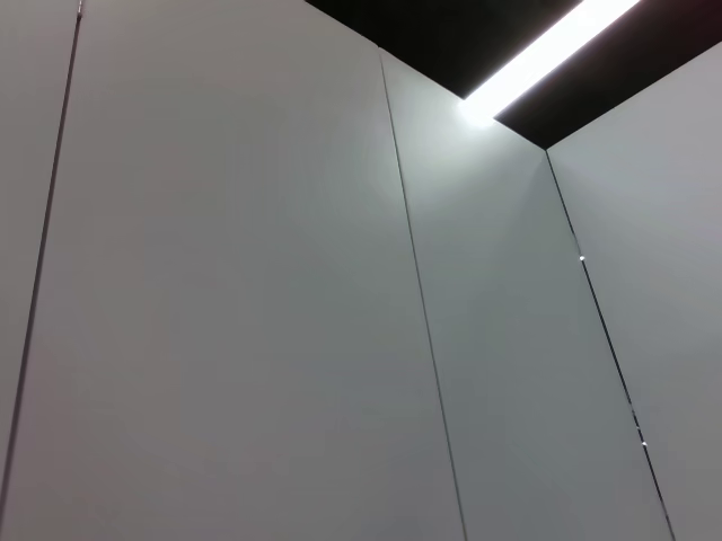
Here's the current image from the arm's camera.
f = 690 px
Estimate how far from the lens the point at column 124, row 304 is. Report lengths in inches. around 19.5 inches
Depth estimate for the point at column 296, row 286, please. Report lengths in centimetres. around 63.1 centimetres
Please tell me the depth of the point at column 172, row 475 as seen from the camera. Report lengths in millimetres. around 461 millimetres
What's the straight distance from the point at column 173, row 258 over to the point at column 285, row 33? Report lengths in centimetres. around 40.3 centimetres
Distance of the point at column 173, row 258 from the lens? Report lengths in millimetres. around 545 millimetres
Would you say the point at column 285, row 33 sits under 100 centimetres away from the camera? yes
